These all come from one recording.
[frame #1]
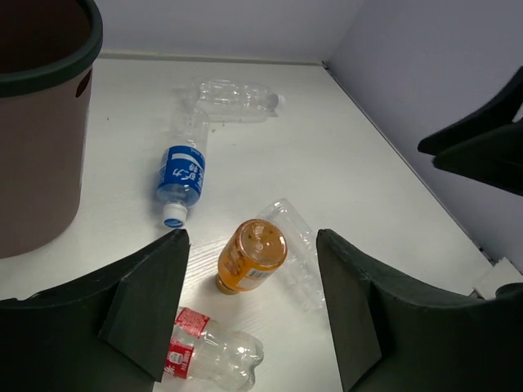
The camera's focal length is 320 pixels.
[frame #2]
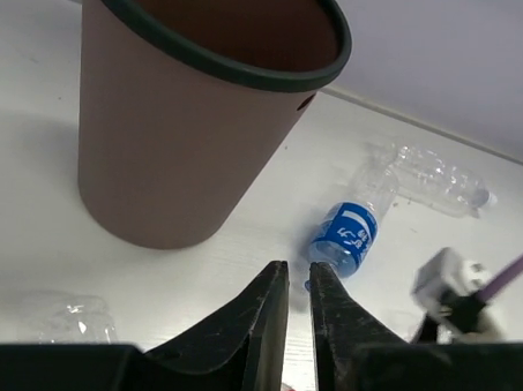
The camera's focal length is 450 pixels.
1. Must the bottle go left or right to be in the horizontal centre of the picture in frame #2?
Left
